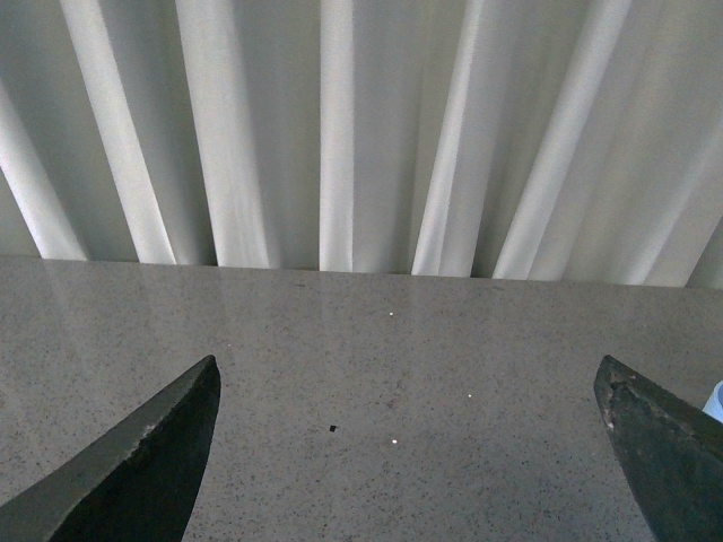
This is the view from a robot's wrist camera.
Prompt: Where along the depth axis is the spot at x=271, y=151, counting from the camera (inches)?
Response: 22.6

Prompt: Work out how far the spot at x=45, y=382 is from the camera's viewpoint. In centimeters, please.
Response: 45.9

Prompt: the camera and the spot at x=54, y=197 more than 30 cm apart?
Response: yes

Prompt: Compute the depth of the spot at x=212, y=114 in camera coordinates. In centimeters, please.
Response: 52.8

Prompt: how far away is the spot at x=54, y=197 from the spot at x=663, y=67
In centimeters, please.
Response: 77.4

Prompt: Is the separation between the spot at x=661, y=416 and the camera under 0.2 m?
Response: yes

